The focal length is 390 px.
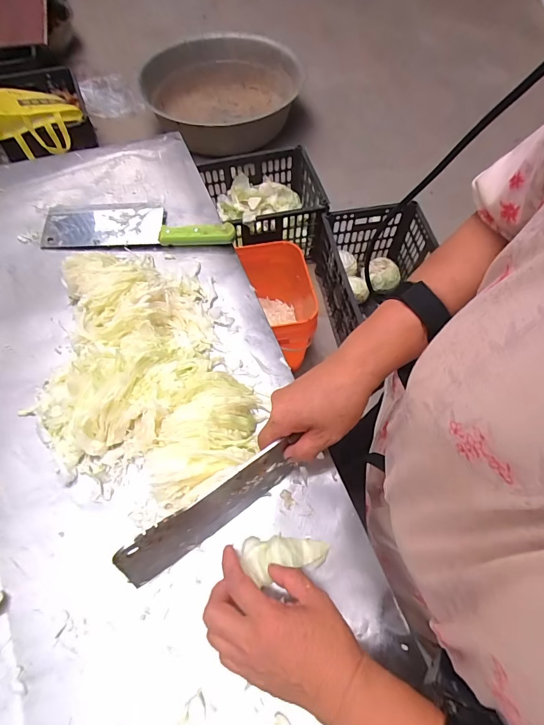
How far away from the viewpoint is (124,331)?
0.466m

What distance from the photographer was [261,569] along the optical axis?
14.78 inches

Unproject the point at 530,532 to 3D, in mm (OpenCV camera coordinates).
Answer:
(124, 81, 186)

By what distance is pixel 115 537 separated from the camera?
1.342 ft

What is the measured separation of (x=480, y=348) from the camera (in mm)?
219

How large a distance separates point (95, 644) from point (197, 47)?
2.419 meters

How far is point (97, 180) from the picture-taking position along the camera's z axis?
64.3 cm

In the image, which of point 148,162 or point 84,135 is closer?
point 148,162

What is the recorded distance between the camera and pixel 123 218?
23.65 inches

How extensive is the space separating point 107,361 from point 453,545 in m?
0.373

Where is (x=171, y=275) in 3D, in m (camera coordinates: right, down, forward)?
(-0.140, -0.121, 0.540)

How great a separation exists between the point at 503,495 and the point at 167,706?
1.163 ft

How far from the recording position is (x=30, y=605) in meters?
0.382

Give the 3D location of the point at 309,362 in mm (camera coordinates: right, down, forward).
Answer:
(131, 1, 1357)

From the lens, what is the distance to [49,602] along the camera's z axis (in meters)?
0.383

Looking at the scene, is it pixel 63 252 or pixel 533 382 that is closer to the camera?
pixel 533 382

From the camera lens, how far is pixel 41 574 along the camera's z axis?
0.394 meters

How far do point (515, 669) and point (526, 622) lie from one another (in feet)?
0.087

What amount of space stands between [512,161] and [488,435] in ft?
0.803

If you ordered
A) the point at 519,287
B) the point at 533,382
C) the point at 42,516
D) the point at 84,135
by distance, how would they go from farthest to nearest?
the point at 84,135
the point at 42,516
the point at 519,287
the point at 533,382

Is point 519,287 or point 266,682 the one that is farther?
point 266,682

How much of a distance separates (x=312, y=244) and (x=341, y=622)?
1349mm

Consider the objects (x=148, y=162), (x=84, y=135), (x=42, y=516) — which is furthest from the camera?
(x=84, y=135)
